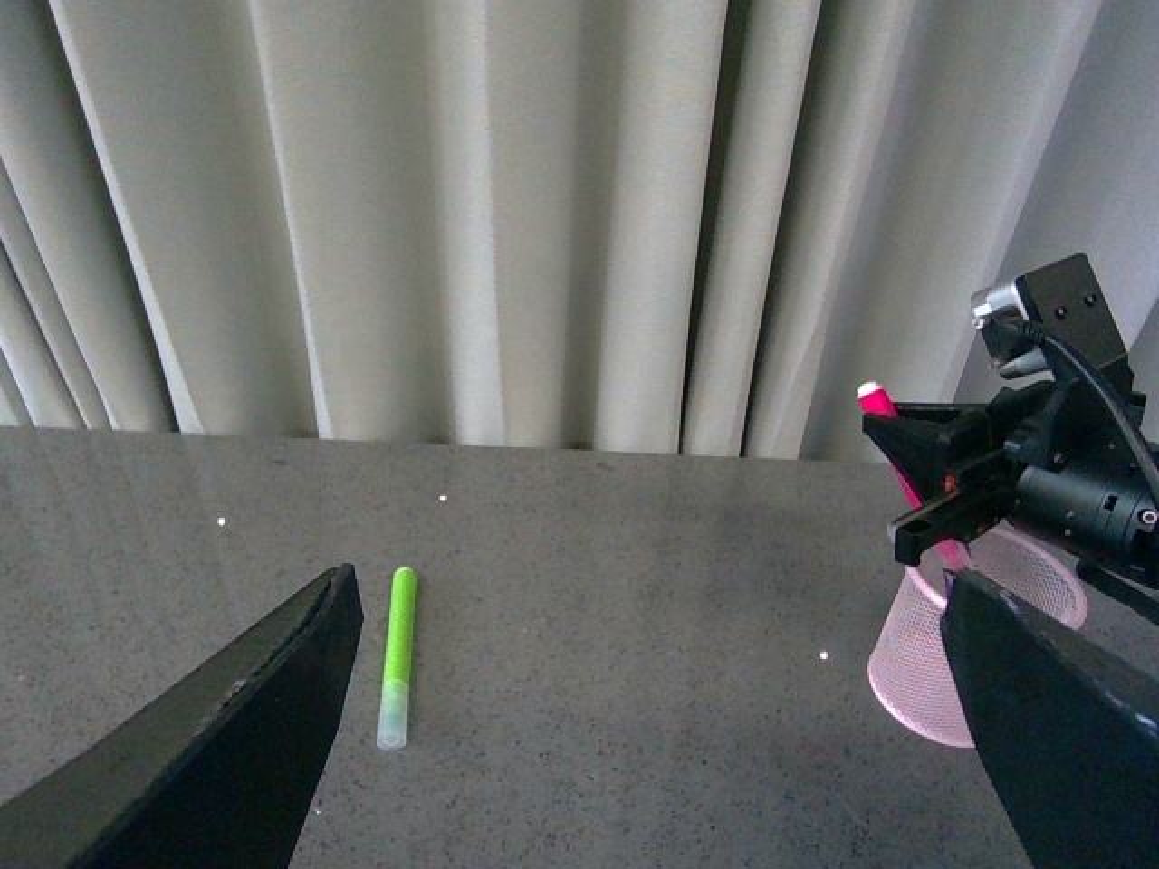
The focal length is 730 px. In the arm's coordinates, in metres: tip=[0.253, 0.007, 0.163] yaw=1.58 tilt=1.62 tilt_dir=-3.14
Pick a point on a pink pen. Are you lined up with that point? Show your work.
Pink pen: at (877, 404)
Spot straight below the gripper: below the image
Gap right in the image ≈ 0.132 m
Gap up in the image ≈ 0.223 m
Image right, in the arm's axes = (cos(yaw), sin(yaw)) = (cos(1.58), sin(1.58)) = (-0.009, 1.000)
Image up, in the arm's axes = (-sin(yaw), cos(yaw)) = (-1.000, -0.009)
Move = gap right × image right + gap up × image up = 0.132 × (-0.009, 1.000) + 0.223 × (-1.000, -0.009) = (-0.224, 0.130) m
Goal = tip + move = (0.253, 0.007) + (-0.224, 0.130) = (0.029, 0.137) m
Distance to move = √((-0.224)² + 0.130²) = 0.259 m
Lined up (within 0.02 m)? 0.259 ≥ 0.02, so no
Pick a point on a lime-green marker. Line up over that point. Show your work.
Lime-green marker: at (393, 658)
Spot straight below the gripper: below the image
Gap right in the image ≈ -0.111 m
Gap up in the image ≈ 0.244 m
Image right, in the arm's axes = (cos(yaw), sin(yaw)) = (cos(1.58), sin(1.58)) = (-0.009, 1.000)
Image up, in the arm's axes = (-sin(yaw), cos(yaw)) = (-1.000, -0.009)
Move = gap right × image right + gap up × image up = -0.111 × (-0.009, 1.000) + 0.244 × (-1.000, -0.009) = (-0.243, -0.113) m
Goal = tip + move = (0.253, 0.007) + (-0.243, -0.113) = (0.010, -0.106) m
Distance to move = √((-0.243)² + (-0.113)²) = 0.268 m
Already lined up (within 0.02 m)? 0.268 ≥ 0.02, so no
